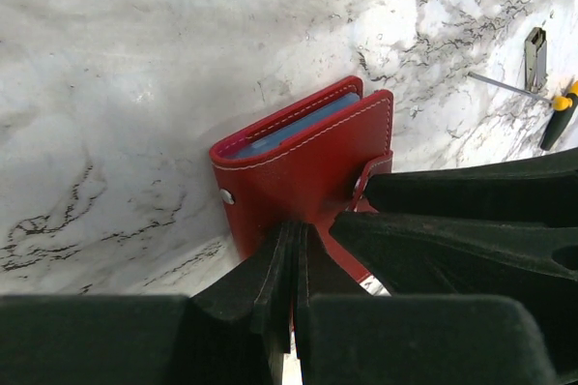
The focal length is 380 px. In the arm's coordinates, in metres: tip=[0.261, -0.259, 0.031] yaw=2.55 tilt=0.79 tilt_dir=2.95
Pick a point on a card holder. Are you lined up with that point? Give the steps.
Card holder: pixel (303, 179)
Spot straight below the gripper: (266, 210)
Error right in the image ≈ 0.005 m
Error up in the image ≈ 0.023 m
Image right, in the arm's axes = (cos(yaw), sin(yaw)) = (cos(2.55), sin(2.55)) = (-0.830, 0.558)
Image up, in the arm's axes = (-sin(yaw), cos(yaw)) = (-0.558, -0.830)
Move = error right × image right + error up × image up = 0.005 × (-0.830, 0.558) + 0.023 × (-0.558, -0.830) = (-0.017, -0.016) m
New position = tip + move = (0.261, -0.259) + (-0.017, -0.016) = (0.244, -0.275) m
Distance to move = √((-0.017)² + (-0.016)²) = 0.023 m
Lined up (within 0.02 m)? 0.023 ≥ 0.02, so no
